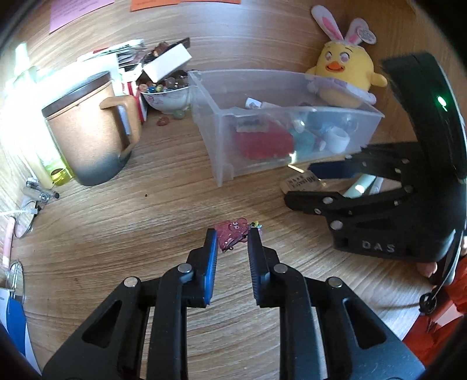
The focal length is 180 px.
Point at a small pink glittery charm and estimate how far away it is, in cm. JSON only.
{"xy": [232, 234], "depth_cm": 12.0}
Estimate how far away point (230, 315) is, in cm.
9.9
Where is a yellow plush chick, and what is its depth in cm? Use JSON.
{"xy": [344, 76], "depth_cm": 26.2}
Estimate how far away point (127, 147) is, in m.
0.168
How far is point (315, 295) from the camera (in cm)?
6.1
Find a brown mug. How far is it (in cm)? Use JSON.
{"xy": [88, 129], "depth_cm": 11.8}
